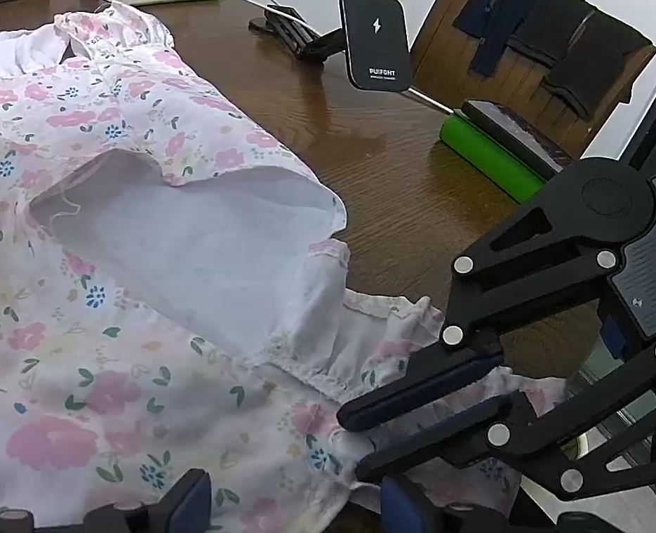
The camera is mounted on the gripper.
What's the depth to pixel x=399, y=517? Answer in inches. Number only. 4.5
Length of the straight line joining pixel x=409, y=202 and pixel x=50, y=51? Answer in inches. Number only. 11.9
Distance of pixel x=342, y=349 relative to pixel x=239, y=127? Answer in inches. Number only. 5.7
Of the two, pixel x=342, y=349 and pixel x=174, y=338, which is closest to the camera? pixel x=174, y=338
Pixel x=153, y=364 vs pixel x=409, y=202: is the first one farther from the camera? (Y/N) N
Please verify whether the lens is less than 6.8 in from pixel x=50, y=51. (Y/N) N
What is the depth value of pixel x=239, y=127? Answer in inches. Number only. 11.3
